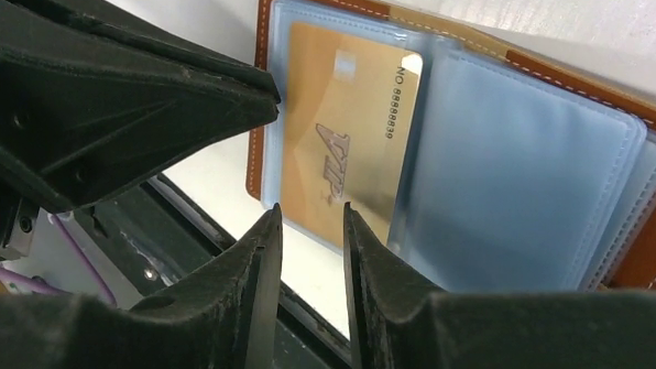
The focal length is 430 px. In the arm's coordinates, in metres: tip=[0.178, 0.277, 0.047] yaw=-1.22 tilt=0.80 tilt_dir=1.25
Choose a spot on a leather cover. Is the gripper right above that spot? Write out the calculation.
Leather cover: at (651, 264)
Where the gripper would land: (352, 194)
Error right in the image ≈ 0.094 m
Error up in the image ≈ 0.008 m (as if seen from straight overhead; perspective puts the point's pixel below the landing spot)
Image right, in the arm's axes = (cos(yaw), sin(yaw)) = (cos(-1.22), sin(-1.22)) = (0.344, -0.939)
Image up, in the arm's axes = (-sin(yaw), cos(yaw)) = (0.939, 0.344)
Move = error right × image right + error up × image up = 0.094 × (0.344, -0.939) + 0.008 × (0.939, 0.344) = (0.040, -0.086) m
Target = tip + move = (0.178, 0.277) + (0.040, -0.086) = (0.218, 0.191) m
Length of the move = √(0.040² + (-0.086)²) = 0.095 m
Lined up (within 0.02 m)? 0.095 ≥ 0.02, so no
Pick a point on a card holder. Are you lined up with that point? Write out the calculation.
Card holder: at (523, 162)
Where the gripper would land: (352, 194)
Error right in the image ≈ 0.060 m
Error up in the image ≈ 0.030 m
Image right, in the arm's axes = (cos(yaw), sin(yaw)) = (cos(-1.22), sin(-1.22)) = (0.344, -0.939)
Image up, in the arm's axes = (-sin(yaw), cos(yaw)) = (0.939, 0.344)
Move = error right × image right + error up × image up = 0.060 × (0.344, -0.939) + 0.030 × (0.939, 0.344) = (0.049, -0.046) m
Target = tip + move = (0.178, 0.277) + (0.049, -0.046) = (0.227, 0.231) m
Length of the move = √(0.049² + (-0.046)²) = 0.067 m
Lined up (within 0.02 m)? 0.067 ≥ 0.02, so no
